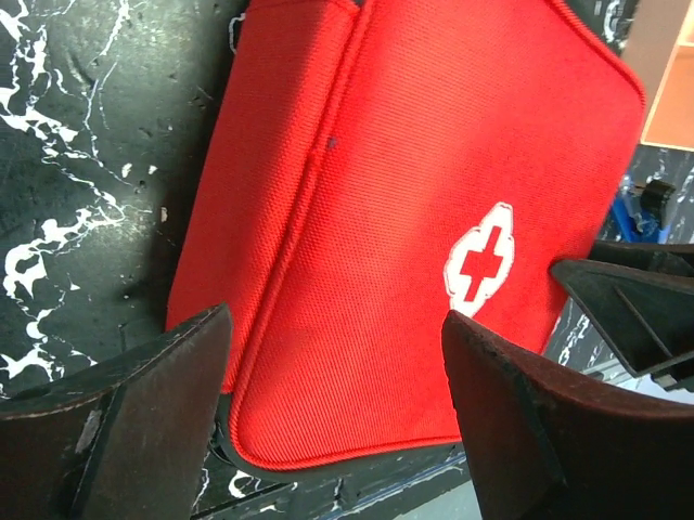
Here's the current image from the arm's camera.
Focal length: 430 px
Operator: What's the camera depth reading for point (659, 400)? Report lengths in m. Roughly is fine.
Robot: Around 0.07 m
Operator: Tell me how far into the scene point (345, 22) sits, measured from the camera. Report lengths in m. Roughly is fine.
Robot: Around 0.14 m
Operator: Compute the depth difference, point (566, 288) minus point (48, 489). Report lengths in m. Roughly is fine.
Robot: Around 0.20 m
